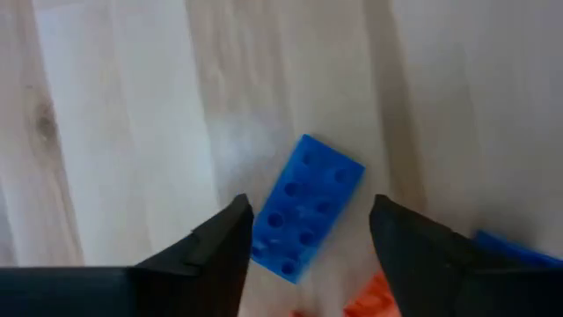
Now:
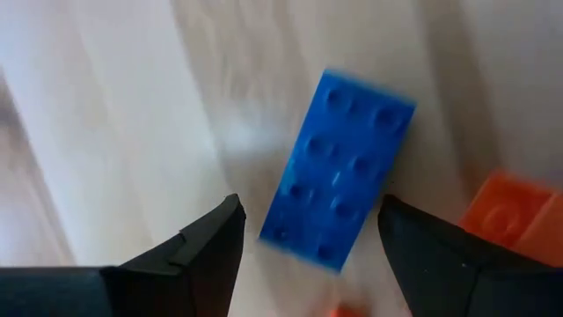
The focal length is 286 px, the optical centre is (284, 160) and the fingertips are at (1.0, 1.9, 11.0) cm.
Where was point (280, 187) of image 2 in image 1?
[260, 213]
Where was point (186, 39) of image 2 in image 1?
[202, 87]
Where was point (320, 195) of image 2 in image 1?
[290, 225]
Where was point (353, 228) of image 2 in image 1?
[311, 252]
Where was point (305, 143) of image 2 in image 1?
[284, 185]
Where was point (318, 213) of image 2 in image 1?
[287, 238]
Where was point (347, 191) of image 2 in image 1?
[311, 223]
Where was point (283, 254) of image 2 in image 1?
[257, 266]
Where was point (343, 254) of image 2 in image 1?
[302, 270]
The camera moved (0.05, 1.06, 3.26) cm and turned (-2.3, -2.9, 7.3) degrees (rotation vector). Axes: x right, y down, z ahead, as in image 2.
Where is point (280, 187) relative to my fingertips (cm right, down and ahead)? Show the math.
Match in image 1: (260, 213)
Lens distortion: small
With the camera's turn undone = (260, 213) rotated by (2.3, 2.9, -7.3) degrees = (281, 203)
Shift in y = 203 − 187 = 16 px
Pixels from centre = 203 − 160 = 43 px
Depth = (focal length × move down − pixels from centre × move ahead) ÷ shift = (286 × 1.06 − 43 × 3.26) ÷ 16 = (303.16 − 140.18) ÷ 16 = 162.98 ÷ 16 = 10.2 cm
Right of the camera = (x − centre x) × depth ÷ focal length = (280 − 284) × 10.2 ÷ 286 = -0.1 cm
Down from the camera = (y − centre y) × depth ÷ focal length = (187 − 160) × 10.2 ÷ 286 = 1.0 cm
Offset = (right, down, depth) − fingertips = (-0.1, 1.0, 10.2) − (1.0, 1.9, 11.0) = (-1.1, -0.9, -0.8) cm
Between the fingers? maybe
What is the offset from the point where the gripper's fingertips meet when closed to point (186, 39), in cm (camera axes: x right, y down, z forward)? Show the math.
Match in image 1: (202, 87)
Lens distortion: small
With the camera's turn undone = (202, 87) rotated by (2.3, 2.9, -7.3) degrees = (207, 86)
Shift in y = 86 − 39 = 47 px
Pixels from centre = 86 − 160 = -74 px
Depth = (focal length × move down − pixels from centre × move ahead) ÷ shift = (286 × 1.06 − (-74) × 3.26) ÷ 47 = (303.16 − (-241.24)) ÷ 47 = 544.4 ÷ 47 = 11.6 cm
Right of the camera = (x − centre x) × depth ÷ focal length = (186 − 284) × 11.6 ÷ 286 = -4.0 cm
Down from the camera = (y − centre y) × depth ÷ focal length = (39 − 160) × 11.6 ÷ 286 = -4.9 cm
Offset = (right, down, depth) − fingertips = (-4.0, -4.9, 11.6) − (1.0, 1.9, 11.0) = (-5.0, -6.8, 0.6) cm
Between the fingers? no
